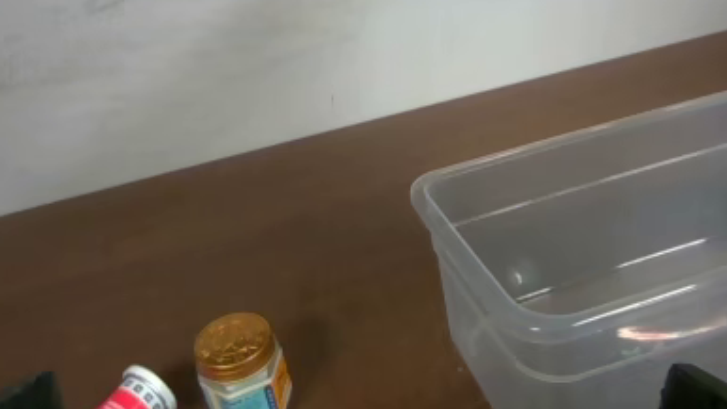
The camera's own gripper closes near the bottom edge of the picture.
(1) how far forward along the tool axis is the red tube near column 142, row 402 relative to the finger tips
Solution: Approximately 0.157 metres.
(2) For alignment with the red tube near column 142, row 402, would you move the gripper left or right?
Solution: Hmm, left.
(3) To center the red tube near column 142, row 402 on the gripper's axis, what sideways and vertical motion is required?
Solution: It's 0.114 metres left and 0.162 metres down.
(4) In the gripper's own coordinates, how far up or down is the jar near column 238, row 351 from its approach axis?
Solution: It's 0.130 metres down in the gripper's frame.
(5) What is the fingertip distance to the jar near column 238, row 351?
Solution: About 0.214 metres.
